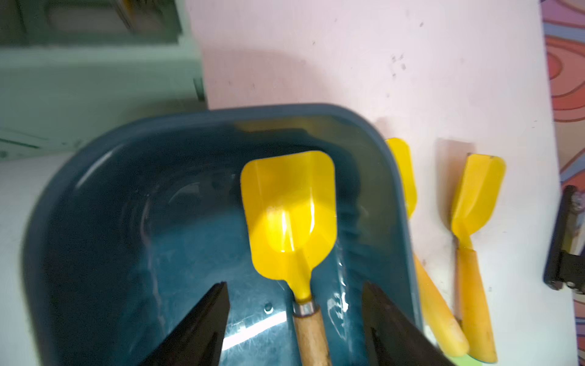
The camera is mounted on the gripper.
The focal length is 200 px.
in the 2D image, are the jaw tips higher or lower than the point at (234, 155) lower
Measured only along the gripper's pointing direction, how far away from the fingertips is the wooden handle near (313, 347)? 1.6 centimetres
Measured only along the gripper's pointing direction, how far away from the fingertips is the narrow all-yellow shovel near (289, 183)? 6.4 centimetres
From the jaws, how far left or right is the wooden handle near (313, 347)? 1.4 centimetres right
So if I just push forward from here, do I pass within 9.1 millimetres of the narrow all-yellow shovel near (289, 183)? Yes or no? no
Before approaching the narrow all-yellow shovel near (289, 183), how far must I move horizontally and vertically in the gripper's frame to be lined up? 0.3 centimetres left; 2.1 centimetres up
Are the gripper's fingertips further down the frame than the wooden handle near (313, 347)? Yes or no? no
